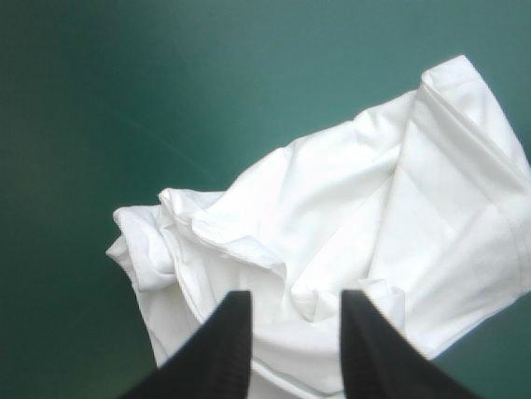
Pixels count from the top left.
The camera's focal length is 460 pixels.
So if I just push forward from here, do I pass within 4.4 centimetres of the fabric seen at (412,203)?
Answer: no
tcp to the fabric seen at (412,203) along the approach axis, how far
Use centimetres. Round it. Just the number.
Answer: 22
